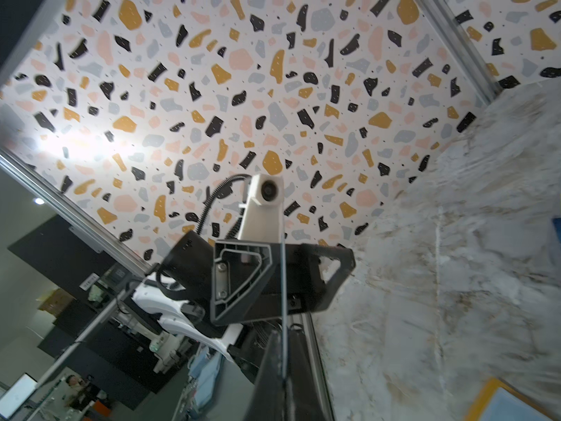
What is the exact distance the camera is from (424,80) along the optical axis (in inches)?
24.76

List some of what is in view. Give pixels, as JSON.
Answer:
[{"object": "card", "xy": [283, 291]}]

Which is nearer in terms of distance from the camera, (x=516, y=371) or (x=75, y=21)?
(x=516, y=371)

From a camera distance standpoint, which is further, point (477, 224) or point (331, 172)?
point (331, 172)

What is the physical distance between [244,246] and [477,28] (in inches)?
29.27

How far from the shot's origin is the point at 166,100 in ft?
2.108

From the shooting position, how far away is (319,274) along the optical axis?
0.240 m

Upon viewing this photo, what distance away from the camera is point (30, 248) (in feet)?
2.294

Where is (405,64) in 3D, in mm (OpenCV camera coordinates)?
(335, -364, 621)

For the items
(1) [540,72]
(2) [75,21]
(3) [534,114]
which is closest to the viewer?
(3) [534,114]

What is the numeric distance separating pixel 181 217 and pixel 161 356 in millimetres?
849

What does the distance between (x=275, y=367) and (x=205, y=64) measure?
716mm

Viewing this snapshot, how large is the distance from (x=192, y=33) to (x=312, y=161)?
44.2cm

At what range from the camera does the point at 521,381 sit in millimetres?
232

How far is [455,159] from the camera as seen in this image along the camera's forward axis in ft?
1.785

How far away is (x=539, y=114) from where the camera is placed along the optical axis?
439mm

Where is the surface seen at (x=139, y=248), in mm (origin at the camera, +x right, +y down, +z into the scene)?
(-425, 107, 721)

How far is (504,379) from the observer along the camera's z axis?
0.242 meters
